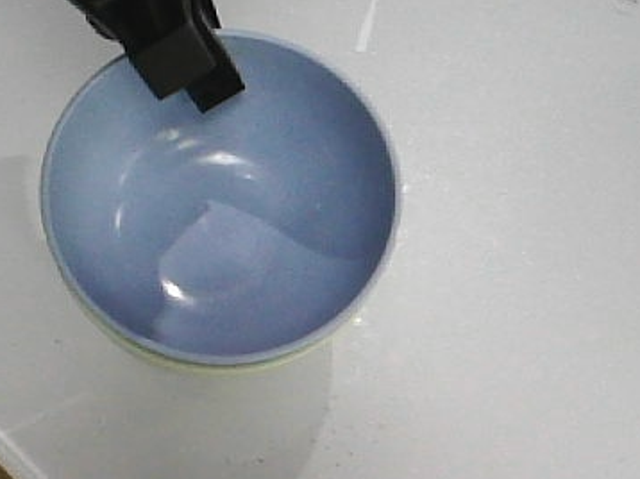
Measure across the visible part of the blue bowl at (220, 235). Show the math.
Physical size ≈ 13.4 cm
Edges: (51, 243), (393, 163)
Size in the image = √((393 − 51)² + (243 − 163)²) = 351 px
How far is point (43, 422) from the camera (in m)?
0.376
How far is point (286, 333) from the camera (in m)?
0.359
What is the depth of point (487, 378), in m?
0.385
